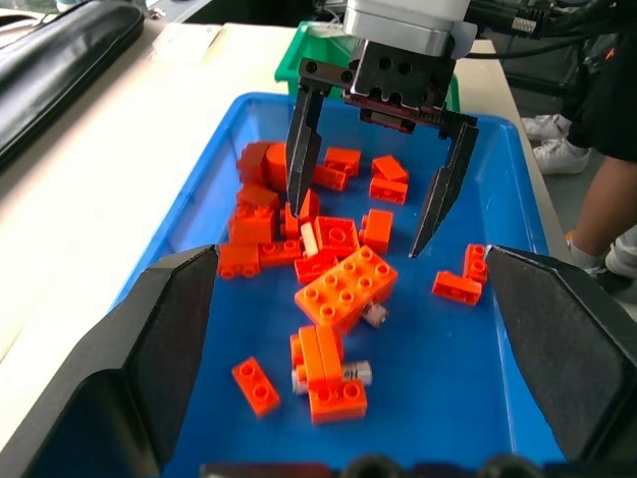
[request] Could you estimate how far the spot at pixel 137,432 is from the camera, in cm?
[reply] Approximately 6 centimetres.
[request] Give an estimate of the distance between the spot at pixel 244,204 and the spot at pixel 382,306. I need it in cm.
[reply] Approximately 13 centimetres.
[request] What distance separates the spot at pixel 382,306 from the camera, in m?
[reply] Approximately 0.27 metres.
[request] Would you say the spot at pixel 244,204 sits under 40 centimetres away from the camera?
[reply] Yes.
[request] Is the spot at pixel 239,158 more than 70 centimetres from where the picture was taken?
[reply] No.
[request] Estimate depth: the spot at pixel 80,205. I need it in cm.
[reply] Approximately 33 centimetres.
